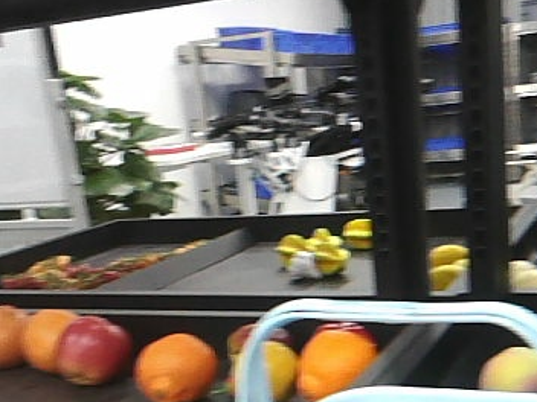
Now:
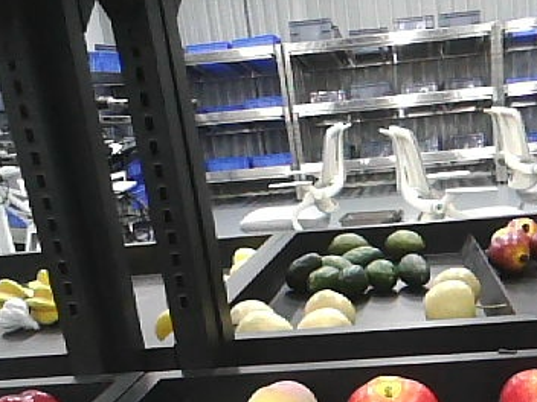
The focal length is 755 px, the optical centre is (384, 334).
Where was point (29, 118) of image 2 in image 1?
[369, 89]
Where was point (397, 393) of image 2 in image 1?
out of view
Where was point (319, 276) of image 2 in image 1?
out of view
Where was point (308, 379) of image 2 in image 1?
out of view
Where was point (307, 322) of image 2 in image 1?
out of view
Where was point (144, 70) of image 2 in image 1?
[472, 47]
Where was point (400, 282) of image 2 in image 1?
out of view
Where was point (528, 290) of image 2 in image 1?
out of view
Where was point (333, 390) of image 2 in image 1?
out of view
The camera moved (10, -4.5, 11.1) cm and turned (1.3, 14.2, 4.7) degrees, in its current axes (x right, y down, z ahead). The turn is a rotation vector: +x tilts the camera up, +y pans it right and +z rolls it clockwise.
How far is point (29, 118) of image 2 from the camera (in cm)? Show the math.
Same point in image 1: (369, 89)
Lens distortion: too large to triangulate
Depth ≈ 81.1 cm
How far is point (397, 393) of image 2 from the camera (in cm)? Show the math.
Same point in image 1: out of view, so can't triangulate
Depth ≈ 72.1 cm
